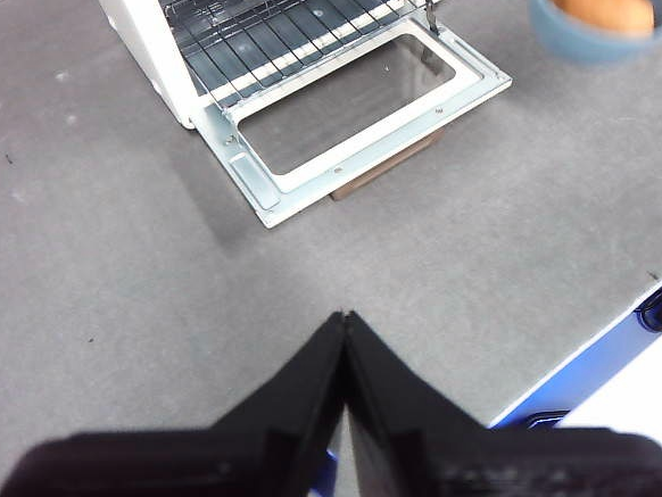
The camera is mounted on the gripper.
Fingertips: closer than 24 centimeters to the blue bowl seen at column 567, row 36?
No
